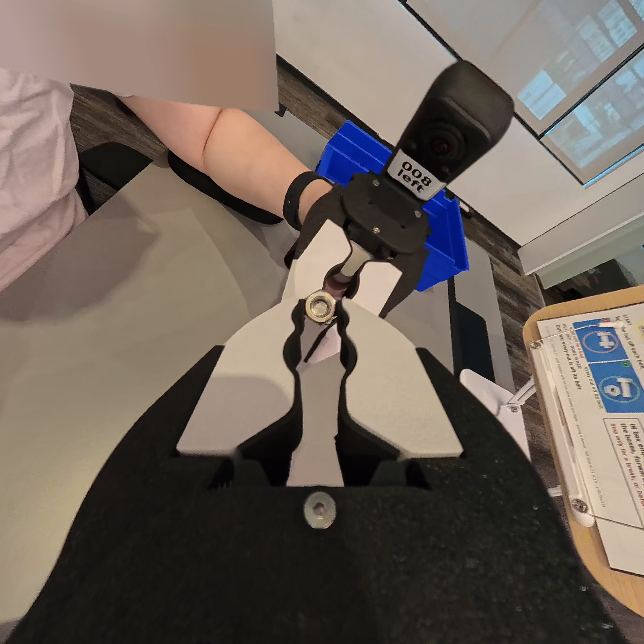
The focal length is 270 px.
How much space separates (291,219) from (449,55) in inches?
108.86

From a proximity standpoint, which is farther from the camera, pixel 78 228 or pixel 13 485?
pixel 78 228

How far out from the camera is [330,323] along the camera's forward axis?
0.170m

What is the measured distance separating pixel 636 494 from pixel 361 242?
1.207ft

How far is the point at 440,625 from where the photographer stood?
3.7 centimetres

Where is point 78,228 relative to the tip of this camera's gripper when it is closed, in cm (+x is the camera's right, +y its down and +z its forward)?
(-26.5, -9.3, 15.2)

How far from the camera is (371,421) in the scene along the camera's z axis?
6.9cm

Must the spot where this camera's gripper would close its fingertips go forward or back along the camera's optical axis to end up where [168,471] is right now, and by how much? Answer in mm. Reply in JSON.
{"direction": "back", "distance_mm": 85}

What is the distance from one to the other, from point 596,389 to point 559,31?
2.942 metres

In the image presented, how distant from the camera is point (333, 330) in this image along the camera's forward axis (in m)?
0.169

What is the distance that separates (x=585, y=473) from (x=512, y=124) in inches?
119.30

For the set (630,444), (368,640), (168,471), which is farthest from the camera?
(630,444)

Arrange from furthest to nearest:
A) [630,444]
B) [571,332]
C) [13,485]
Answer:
[571,332] > [630,444] > [13,485]

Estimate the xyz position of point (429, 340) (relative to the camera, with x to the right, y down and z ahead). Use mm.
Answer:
(199, 34, 499)

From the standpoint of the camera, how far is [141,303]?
0.962 feet

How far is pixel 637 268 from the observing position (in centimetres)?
305.9

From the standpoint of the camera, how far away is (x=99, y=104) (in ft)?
4.135

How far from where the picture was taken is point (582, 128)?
2266mm

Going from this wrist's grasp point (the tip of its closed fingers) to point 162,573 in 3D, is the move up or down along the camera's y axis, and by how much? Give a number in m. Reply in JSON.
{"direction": "down", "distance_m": 0.048}

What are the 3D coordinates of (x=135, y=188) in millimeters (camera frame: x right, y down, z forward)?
(-239, -171, 347)

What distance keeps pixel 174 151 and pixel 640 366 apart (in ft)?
2.043

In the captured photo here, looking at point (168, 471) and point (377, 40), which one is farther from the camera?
point (377, 40)

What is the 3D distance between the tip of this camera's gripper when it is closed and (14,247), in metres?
0.338

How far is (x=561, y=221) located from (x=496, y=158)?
106.6 cm

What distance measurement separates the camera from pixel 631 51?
6.215 ft

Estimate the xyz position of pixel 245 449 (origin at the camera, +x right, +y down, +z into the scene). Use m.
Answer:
(-0.018, 0.030, 0.063)

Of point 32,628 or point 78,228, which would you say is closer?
point 32,628
